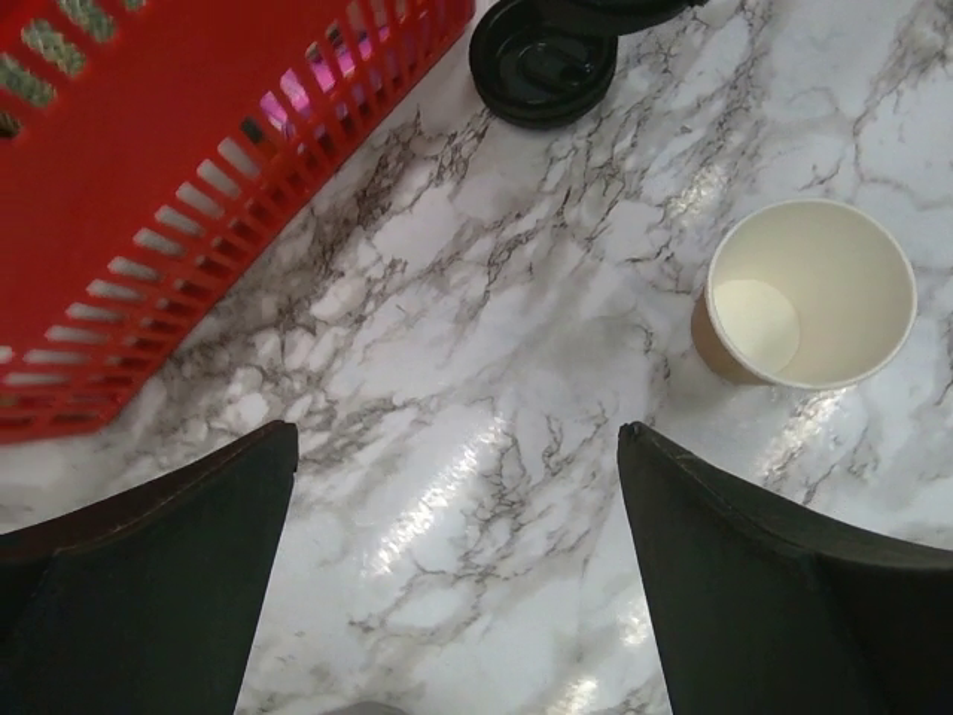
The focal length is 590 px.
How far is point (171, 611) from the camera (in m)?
0.091
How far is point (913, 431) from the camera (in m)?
0.326
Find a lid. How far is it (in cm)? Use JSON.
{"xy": [541, 75], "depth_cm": 35.4}
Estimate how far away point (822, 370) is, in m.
0.296
